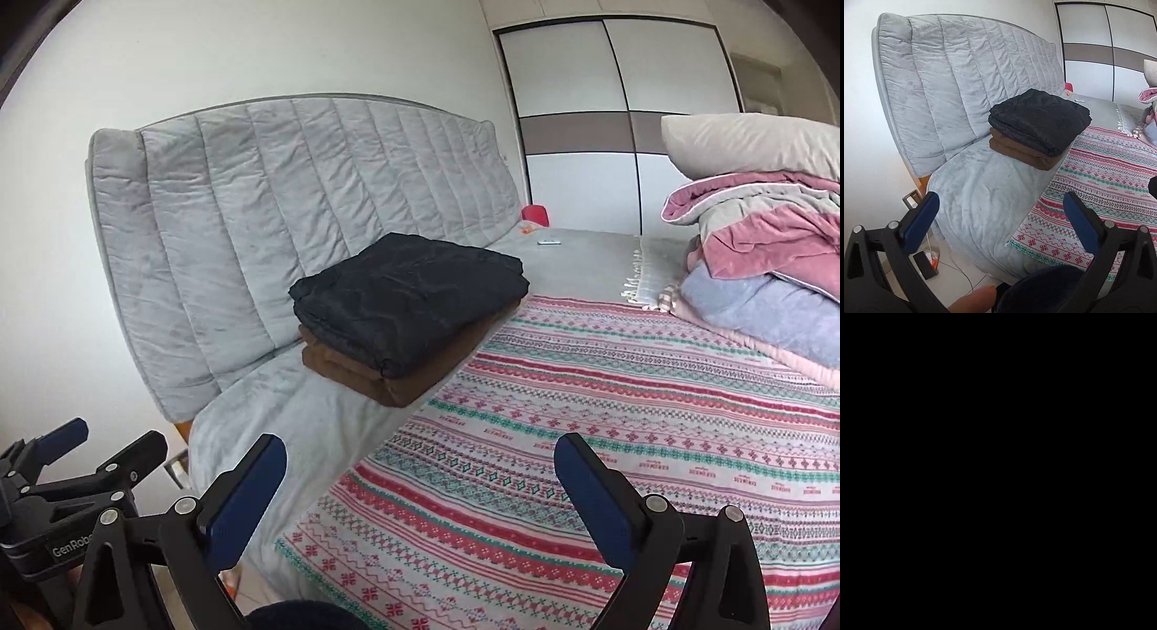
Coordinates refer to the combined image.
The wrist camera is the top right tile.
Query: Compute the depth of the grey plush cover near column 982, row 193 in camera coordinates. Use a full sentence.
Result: Along the camera's viewing axis, the grey plush cover near column 982, row 193 is 43.8cm out.
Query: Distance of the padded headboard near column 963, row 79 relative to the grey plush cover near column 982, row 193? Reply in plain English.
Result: Straight-line distance, the grey plush cover near column 982, row 193 to the padded headboard near column 963, row 79: 43.6cm.
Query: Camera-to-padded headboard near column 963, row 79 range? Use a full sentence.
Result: The distance from the camera to the padded headboard near column 963, row 79 comes out to 52.6cm.
